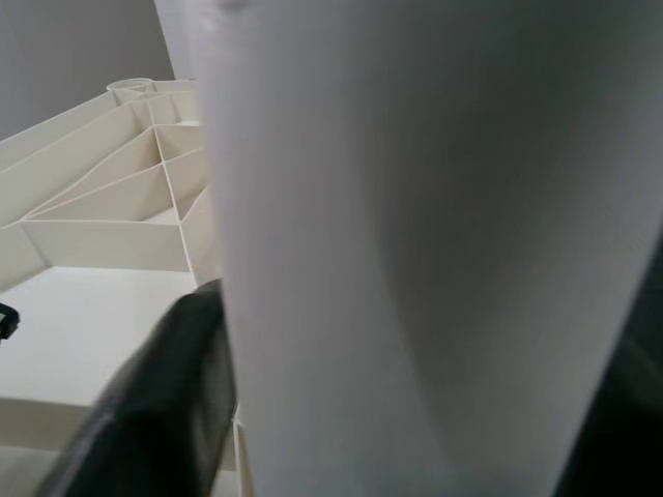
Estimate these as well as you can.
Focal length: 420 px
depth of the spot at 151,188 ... 32.2cm
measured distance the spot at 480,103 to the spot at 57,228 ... 29.5cm
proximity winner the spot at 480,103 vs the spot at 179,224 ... The spot at 480,103
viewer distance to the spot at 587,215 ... 4.7cm
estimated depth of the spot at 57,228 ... 26.7cm
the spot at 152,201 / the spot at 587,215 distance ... 32.3cm
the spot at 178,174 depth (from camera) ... 33.3cm
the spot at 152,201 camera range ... 32.2cm
